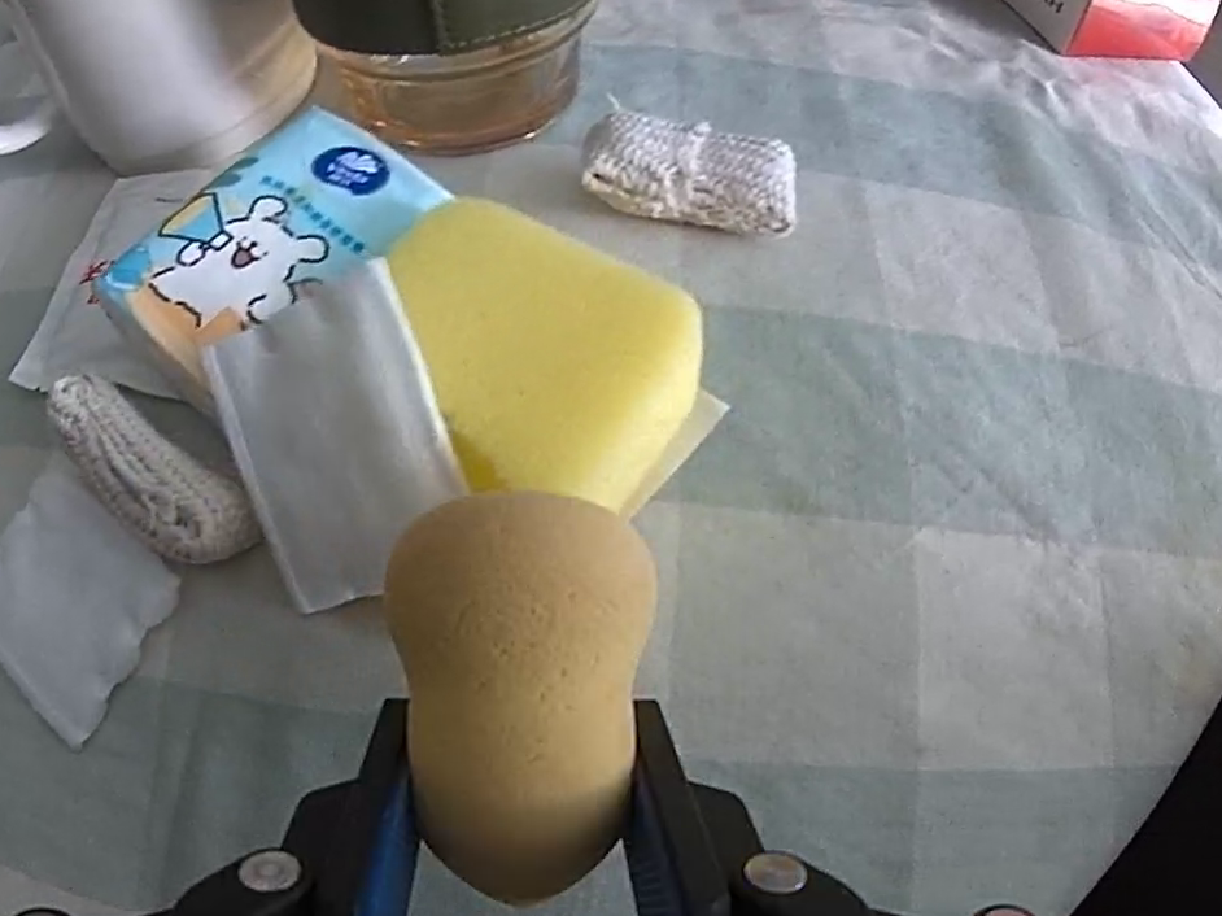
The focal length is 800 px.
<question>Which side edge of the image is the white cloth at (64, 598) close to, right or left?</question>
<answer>left</answer>
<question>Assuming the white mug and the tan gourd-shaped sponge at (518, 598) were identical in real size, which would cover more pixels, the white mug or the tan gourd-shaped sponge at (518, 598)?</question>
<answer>the tan gourd-shaped sponge</answer>
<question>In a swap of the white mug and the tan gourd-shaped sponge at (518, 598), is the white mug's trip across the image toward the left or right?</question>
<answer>right</answer>
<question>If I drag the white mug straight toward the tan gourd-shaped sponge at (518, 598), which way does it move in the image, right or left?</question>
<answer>right</answer>
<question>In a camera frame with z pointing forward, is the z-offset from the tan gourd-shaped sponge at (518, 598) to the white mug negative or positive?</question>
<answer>positive</answer>
